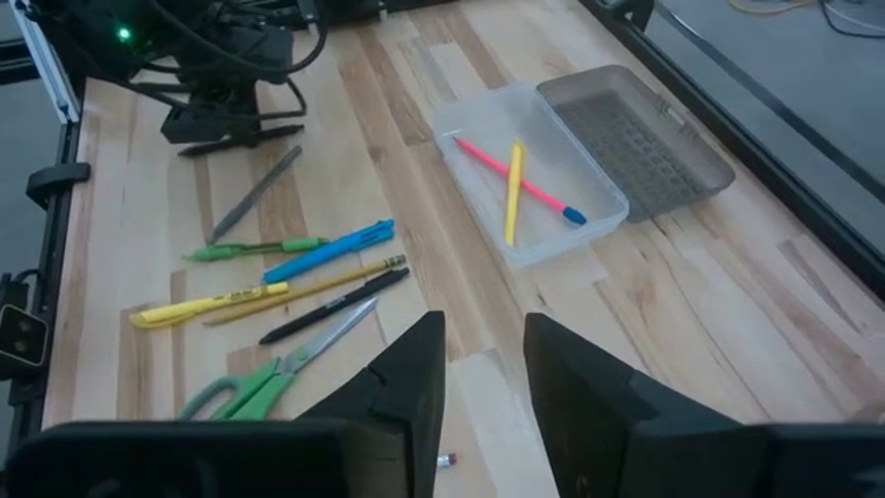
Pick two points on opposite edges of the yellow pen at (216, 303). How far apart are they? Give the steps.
Physical size ≈ 13.6 cm
Endpoints: (133, 323), (288, 287)
Size in the image = √((288 − 133)² + (323 − 287)²) = 159 px
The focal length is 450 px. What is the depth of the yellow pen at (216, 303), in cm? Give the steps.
Distance = focal length × physical size ÷ size in the image = 450 × 13.6 ÷ 159 = 38.5 cm
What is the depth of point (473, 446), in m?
0.347
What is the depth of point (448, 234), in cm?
45.8
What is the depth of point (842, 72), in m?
2.131
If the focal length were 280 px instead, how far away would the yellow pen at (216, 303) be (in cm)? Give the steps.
Distance = focal length × physical size ÷ size in the image = 280 × 13.6 ÷ 159 = 23.9 cm
